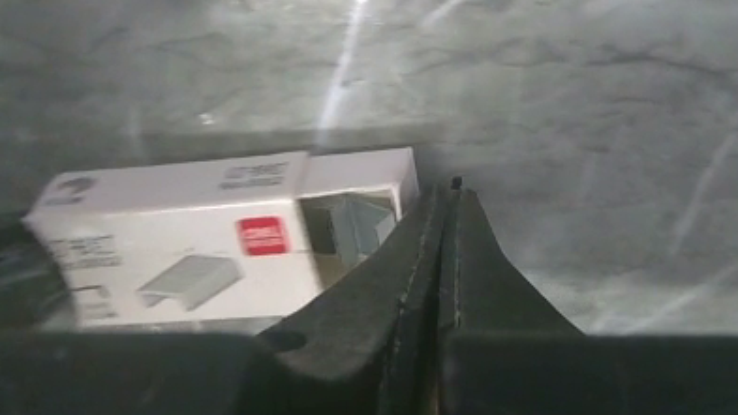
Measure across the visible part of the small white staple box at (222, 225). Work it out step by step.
True size ≈ 3.3 cm
Opposite edges: (217, 159), (231, 320)
Apparent size = √((231 − 217)² + (320 − 159)²) = 162 px
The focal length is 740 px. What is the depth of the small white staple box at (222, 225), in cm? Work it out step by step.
Distance = focal length × true size / apparent size = 740 × 3.3 / 162 = 15.1 cm
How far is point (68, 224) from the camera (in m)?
0.140
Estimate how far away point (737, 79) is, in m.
0.138
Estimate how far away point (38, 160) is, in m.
0.159
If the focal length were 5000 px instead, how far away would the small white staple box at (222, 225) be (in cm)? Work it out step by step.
Distance = focal length × true size / apparent size = 5000 × 3.3 / 162 = 101.9 cm
